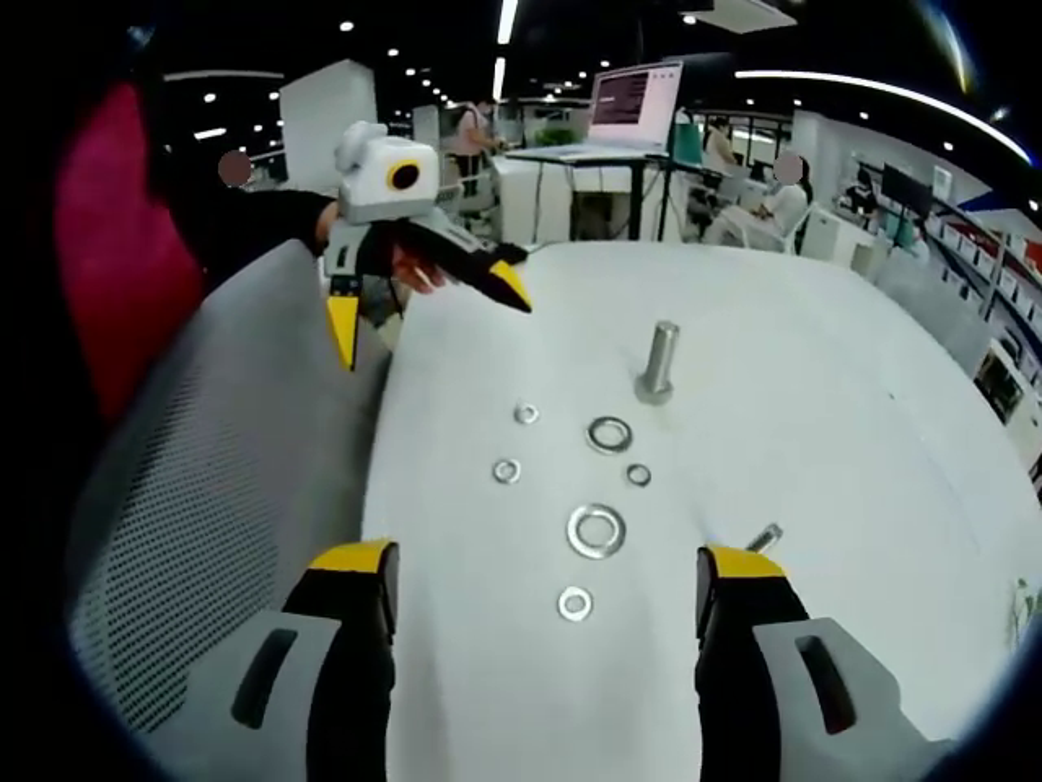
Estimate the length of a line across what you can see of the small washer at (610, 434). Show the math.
True size ≈ 3.5 cm
Edge pixels: (586, 434), (632, 434)
Size in the image = 632 - 586 = 46 px
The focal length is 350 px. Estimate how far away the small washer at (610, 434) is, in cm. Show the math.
Depth = focal length · true size / size in the image = 350 · 3.5 / 46 = 26.6 cm
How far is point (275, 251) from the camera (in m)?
0.21
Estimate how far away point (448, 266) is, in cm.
26.9
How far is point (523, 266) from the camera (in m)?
0.50
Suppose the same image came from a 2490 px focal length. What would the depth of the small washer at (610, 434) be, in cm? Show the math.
Depth = focal length · true size / size in the image = 2490 · 3.5 / 46 = 189.5 cm
